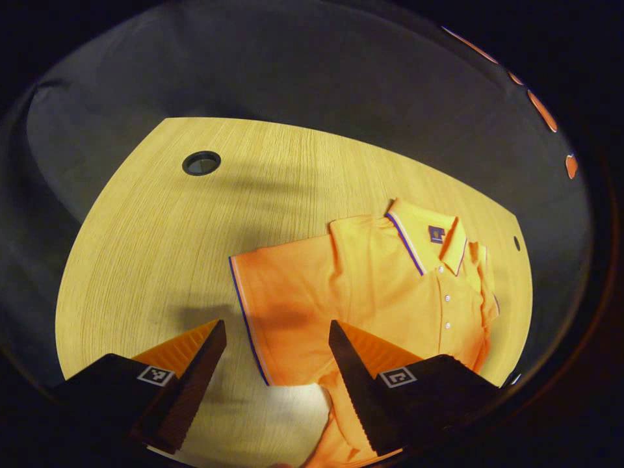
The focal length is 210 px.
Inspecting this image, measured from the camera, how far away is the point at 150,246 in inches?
7.24

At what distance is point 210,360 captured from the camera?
0.096 m

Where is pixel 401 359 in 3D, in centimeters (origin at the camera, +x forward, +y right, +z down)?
(8.9, 5.4, 7.8)

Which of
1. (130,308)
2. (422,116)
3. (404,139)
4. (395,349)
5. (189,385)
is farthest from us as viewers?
(404,139)

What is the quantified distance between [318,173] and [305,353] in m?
0.268

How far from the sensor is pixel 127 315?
13.8 cm

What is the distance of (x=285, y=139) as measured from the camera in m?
0.327

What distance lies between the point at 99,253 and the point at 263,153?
28.9 cm

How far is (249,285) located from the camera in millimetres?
197

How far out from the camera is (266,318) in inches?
7.27

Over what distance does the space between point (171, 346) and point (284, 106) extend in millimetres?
401

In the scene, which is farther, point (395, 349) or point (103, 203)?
point (103, 203)

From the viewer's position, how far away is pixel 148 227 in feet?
0.634

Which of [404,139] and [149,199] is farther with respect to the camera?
[404,139]

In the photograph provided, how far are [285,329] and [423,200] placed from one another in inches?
13.08

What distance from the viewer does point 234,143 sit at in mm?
293

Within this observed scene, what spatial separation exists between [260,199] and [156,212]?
5.42 inches

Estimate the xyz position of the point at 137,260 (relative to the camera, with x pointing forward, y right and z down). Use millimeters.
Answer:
(171, -194, 34)

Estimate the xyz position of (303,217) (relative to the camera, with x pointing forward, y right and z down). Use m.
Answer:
(0.255, -0.010, -0.023)

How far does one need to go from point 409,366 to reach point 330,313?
13.4 centimetres

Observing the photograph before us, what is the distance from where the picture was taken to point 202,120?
0.310 meters

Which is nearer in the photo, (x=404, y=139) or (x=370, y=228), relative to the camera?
(x=370, y=228)

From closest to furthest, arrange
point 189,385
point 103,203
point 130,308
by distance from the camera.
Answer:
point 189,385 < point 130,308 < point 103,203
